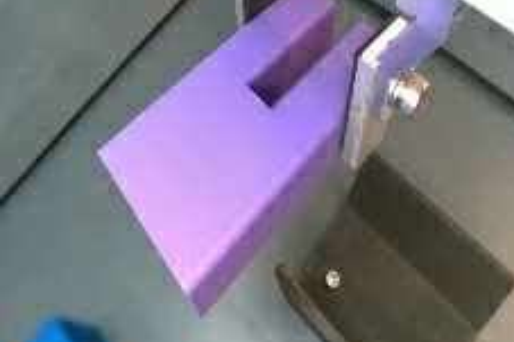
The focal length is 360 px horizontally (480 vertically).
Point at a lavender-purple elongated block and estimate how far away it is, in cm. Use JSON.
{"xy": [211, 168], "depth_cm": 12.0}
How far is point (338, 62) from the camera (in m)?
0.143
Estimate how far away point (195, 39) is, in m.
0.379
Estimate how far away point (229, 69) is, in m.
0.140
